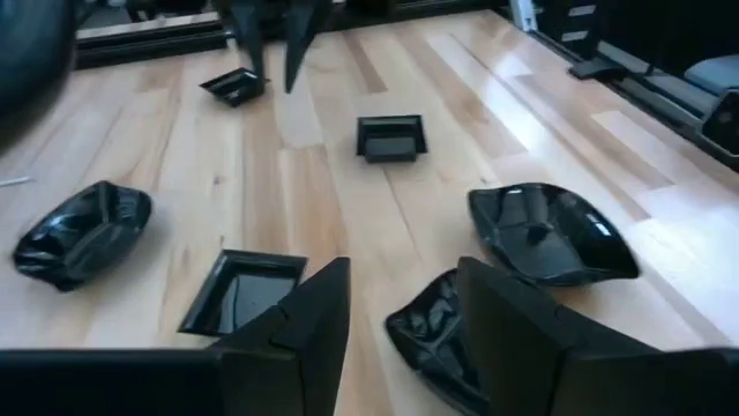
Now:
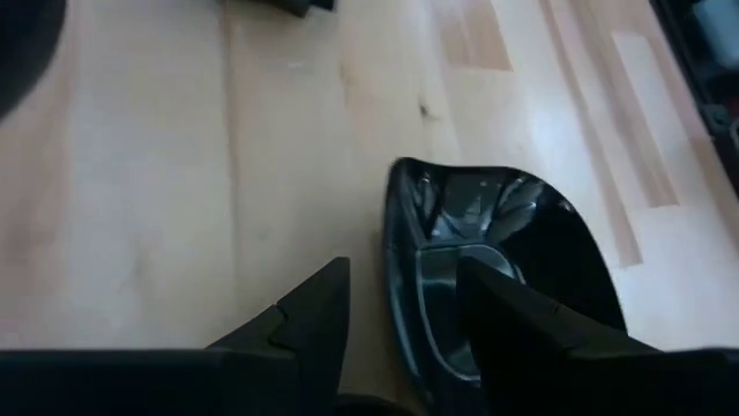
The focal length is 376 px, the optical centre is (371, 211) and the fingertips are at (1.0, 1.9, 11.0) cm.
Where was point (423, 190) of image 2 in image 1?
[489, 202]
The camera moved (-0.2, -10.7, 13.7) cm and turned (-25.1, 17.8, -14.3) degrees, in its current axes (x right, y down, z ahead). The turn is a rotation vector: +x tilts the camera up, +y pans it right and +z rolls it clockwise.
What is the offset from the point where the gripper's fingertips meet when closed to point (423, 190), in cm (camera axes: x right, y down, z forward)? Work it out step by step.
In image 1: (489, 202)
Lens distortion: small
Without the rotation = (489, 202) rotated by (25.1, -17.8, 14.3) degrees = (393, 47)
Parallax in y = 47 - 190 = -143 px
Pixels from centre = 47 - 211 = -164 px
Depth = (focal length * move down - pixels from centre * move ahead) / parallax = (376 * (-10.7) - (-164) * 13.7) / (-143) = (-4023.2 - (-2246.8)) / (-143) = -1776.4 / (-143) = 12.4 cm
Right of the camera = (x - centre x) * depth / focal length = (423 - 371) * 12.4 / 376 = 1.7 cm
Down from the camera = (y - centre y) * depth / focal length = (190 - 211) * 12.4 / 376 = -0.7 cm
Offset = (right, down, depth) - fingertips = (1.7, -0.7, 12.4) - (1.0, 1.9, 11.0) = (0.7, -2.6, 1.4) cm
Between the fingers? no
